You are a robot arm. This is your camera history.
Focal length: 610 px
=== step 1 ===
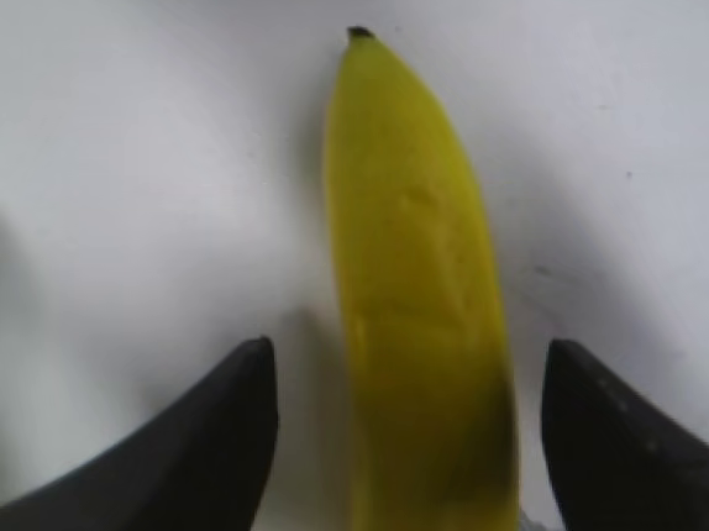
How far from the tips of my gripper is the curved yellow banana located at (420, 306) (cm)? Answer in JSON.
{"value_cm": 2.3}
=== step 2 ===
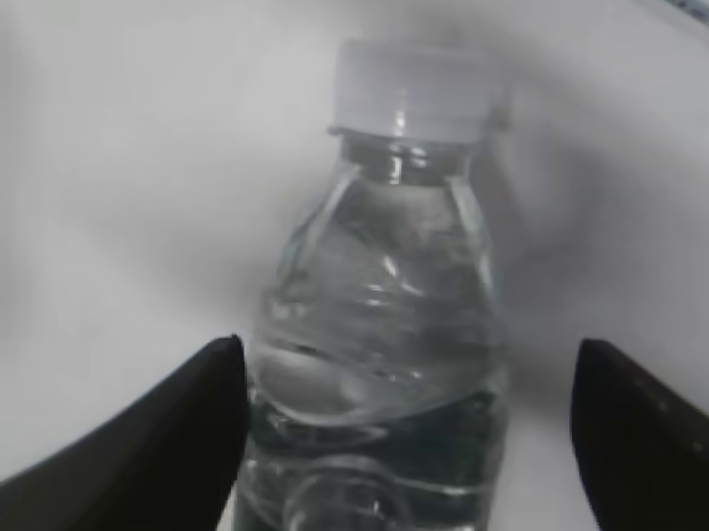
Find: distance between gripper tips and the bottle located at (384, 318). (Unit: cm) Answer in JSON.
{"value_cm": 2.3}
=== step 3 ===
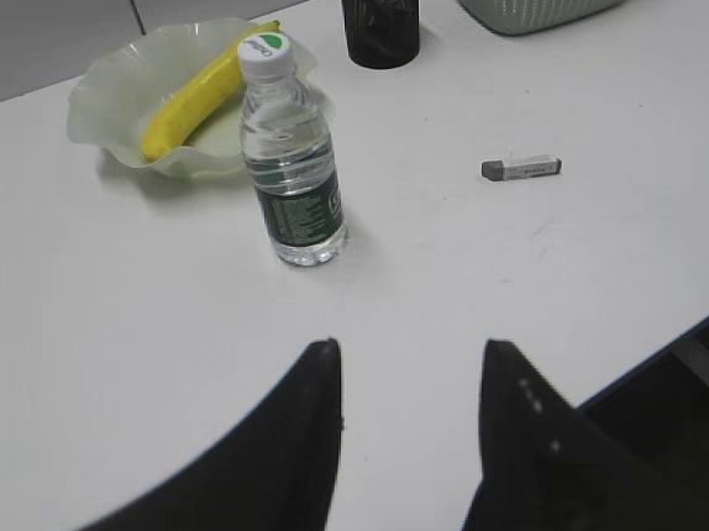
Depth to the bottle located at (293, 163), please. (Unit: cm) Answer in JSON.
{"value_cm": 38.0}
